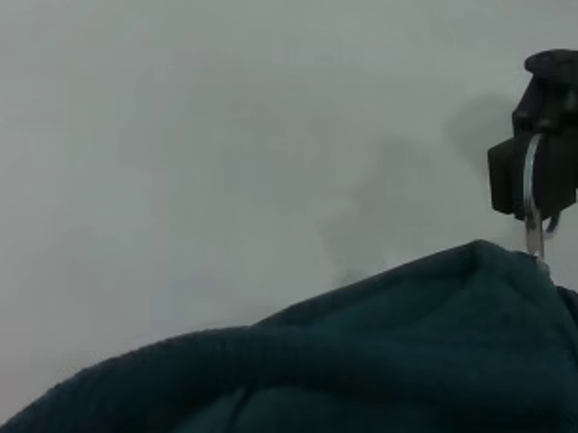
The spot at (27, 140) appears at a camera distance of 47.9 cm.
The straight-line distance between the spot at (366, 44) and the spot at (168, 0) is 9.9 cm.
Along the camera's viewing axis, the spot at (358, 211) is 48.3 cm out.
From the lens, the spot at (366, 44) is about 55.8 cm away.
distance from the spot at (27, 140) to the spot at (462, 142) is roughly 19.3 cm
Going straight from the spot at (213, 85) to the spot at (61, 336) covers 15.3 cm.
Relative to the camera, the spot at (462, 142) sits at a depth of 52.2 cm.
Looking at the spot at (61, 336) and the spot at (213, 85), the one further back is the spot at (213, 85).
